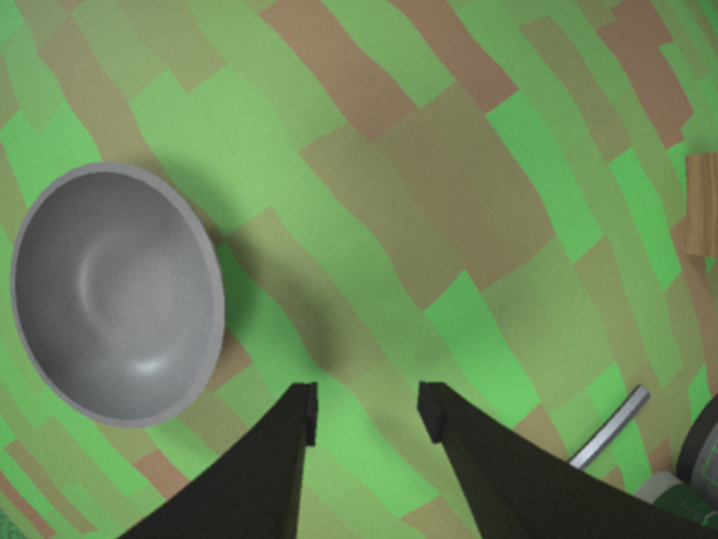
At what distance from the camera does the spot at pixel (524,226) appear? approx. 125mm
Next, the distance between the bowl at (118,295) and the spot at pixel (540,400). approx. 164mm
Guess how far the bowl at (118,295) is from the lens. approx. 113mm
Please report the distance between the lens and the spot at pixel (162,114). approx. 111mm
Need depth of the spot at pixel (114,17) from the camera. approx. 104mm
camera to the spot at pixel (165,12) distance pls approx. 106mm
